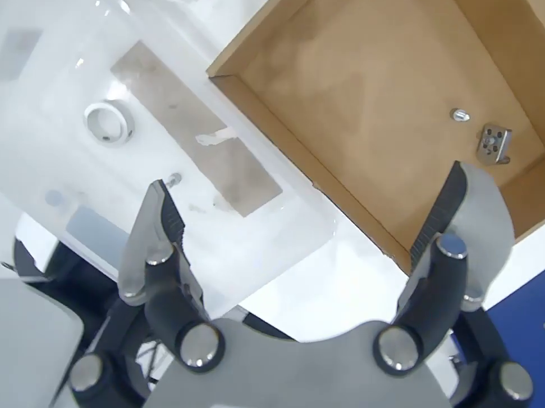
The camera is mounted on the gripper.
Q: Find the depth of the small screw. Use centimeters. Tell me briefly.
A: I'd say 30.9 cm.
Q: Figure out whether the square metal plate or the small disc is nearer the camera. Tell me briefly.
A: The small disc, it seems.
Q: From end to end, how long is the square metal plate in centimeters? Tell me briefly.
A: I'd guess 4.2 cm.
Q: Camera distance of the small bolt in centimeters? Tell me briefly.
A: I'd estimate 28.1 cm.
